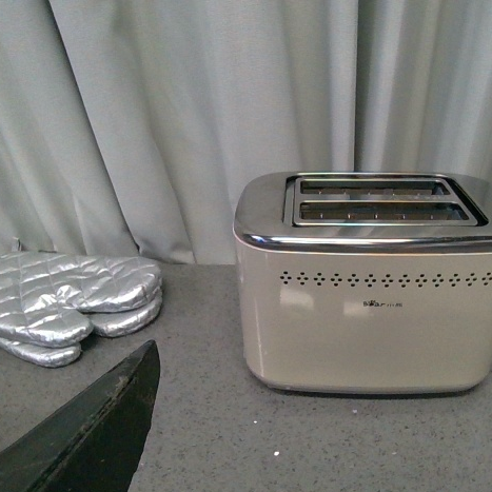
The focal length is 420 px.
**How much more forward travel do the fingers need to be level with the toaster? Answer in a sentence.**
Along where the gripper points, the separation between its tips and the toaster is 20.1 centimetres.

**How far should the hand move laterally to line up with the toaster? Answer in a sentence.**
The left/right displacement of the toaster relative to the tool tip is 6.1 centimetres to the right.

